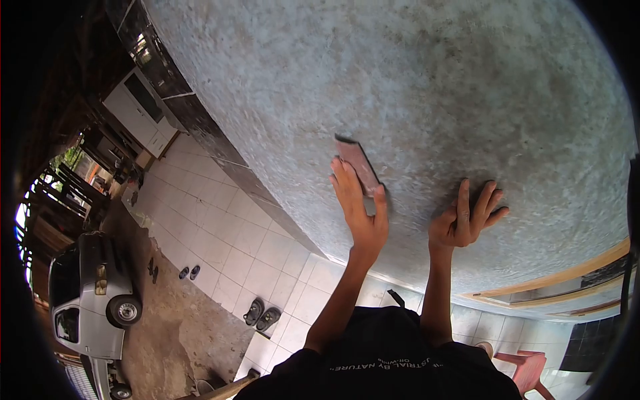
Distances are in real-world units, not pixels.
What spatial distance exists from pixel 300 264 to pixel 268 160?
4.678 feet

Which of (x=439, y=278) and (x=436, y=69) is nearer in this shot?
(x=436, y=69)

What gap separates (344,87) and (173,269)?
9.434 ft

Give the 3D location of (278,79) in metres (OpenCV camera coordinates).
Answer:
(-0.060, -0.142, 0.196)

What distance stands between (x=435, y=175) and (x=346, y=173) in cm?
12.0

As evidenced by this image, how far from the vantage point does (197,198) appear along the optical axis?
227.0 cm

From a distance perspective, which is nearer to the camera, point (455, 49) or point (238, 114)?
point (455, 49)

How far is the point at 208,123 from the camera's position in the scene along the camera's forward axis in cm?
35.3

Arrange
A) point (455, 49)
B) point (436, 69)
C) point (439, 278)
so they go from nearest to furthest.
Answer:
point (455, 49), point (436, 69), point (439, 278)

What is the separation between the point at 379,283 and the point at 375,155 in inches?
57.46

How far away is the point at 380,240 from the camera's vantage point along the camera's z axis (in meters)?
0.323

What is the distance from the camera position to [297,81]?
0.629ft

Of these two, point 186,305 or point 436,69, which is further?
point 186,305

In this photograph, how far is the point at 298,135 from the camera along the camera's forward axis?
28.6 centimetres

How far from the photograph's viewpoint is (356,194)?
28.8 cm

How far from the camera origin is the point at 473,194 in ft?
0.741

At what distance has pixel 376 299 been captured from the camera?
4.740 ft

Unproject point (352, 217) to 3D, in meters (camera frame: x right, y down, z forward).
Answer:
(0.032, 0.020, 0.304)

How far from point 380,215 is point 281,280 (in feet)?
5.142

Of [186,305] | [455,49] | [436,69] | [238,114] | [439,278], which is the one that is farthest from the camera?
[186,305]

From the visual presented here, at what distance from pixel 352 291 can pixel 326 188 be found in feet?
0.685

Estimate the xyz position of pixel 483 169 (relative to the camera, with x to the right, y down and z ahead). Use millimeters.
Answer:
(173, -40, 183)

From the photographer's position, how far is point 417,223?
38.1cm
